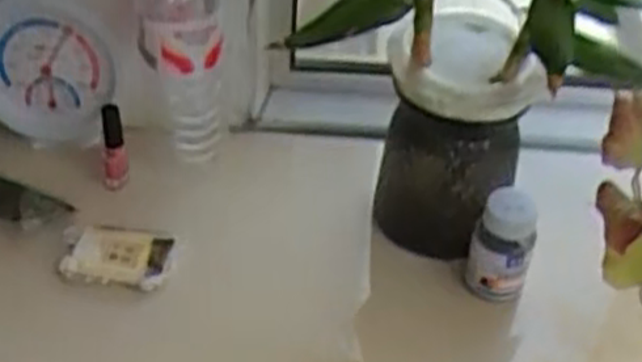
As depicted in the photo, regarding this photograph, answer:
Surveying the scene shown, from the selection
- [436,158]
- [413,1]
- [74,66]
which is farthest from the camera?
[74,66]

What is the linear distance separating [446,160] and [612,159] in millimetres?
154

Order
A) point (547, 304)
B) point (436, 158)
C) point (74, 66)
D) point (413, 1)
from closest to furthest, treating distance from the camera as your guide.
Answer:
point (413, 1)
point (436, 158)
point (74, 66)
point (547, 304)

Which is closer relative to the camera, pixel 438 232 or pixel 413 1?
pixel 413 1

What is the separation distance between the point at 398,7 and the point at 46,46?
1.052 feet

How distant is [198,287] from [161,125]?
154 millimetres

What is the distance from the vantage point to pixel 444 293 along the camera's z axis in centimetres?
78.7

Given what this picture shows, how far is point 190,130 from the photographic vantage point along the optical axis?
769 mm

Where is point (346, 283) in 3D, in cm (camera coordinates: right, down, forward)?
(2.3, 9.1, 82.6)

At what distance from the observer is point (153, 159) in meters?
0.79

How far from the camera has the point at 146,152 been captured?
78.8 centimetres

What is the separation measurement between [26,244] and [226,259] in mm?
188

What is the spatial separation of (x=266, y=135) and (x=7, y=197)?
233 mm

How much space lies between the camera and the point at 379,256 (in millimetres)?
779

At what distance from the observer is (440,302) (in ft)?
2.63

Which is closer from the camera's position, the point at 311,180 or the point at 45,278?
the point at 45,278

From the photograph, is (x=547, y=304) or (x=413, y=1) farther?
(x=547, y=304)

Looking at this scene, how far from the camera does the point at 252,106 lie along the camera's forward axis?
2.920ft

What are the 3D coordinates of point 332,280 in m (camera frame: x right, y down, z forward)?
(0.010, 0.089, 0.838)

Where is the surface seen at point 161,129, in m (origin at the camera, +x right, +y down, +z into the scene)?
(-0.134, -0.044, 0.787)

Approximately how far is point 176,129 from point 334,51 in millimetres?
169

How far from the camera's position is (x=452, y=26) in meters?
0.69

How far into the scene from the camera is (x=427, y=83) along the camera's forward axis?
628mm
